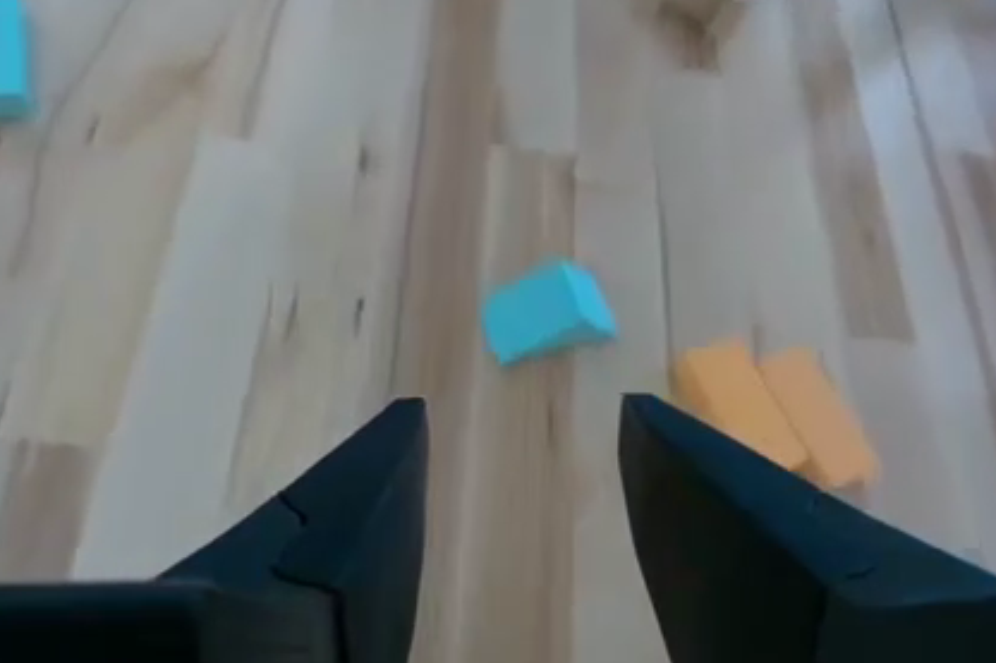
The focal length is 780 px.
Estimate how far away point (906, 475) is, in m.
0.343
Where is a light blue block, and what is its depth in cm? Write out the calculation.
Location: (547, 314)
Edges: (485, 324), (601, 295)
Apparent size = √((601 - 485)² + (324 - 295)²) = 120 px
Real size ≈ 5.1 cm
Depth = focal length × real size / apparent size = 780 × 5.1 / 120 = 33.1 cm
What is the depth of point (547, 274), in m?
0.324
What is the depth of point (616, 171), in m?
0.391
